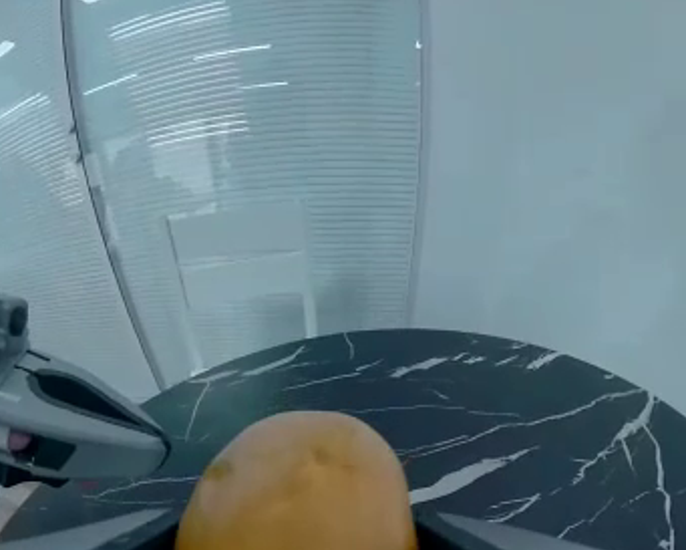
Tell me the distance between the spot at 548,405 and the spot at 552,377. Give it in mm. Leave out the unit.
=> 58
Tell me the distance between the spot at 570,496 and the spot at 248,544. Give it in mm. Leave out the unit.
=> 265
Tell me the distance between the spot at 121,138 and the spot at 125,434. Give it in mm. Leave out the unit.
=> 1089
What depth would a depth sensor at the camera report for the spot at 505,448 in mm? Leave out the unit.
=> 225
Is the spot at 248,544 or the spot at 552,377 the nearer one?
=> spot at 248,544
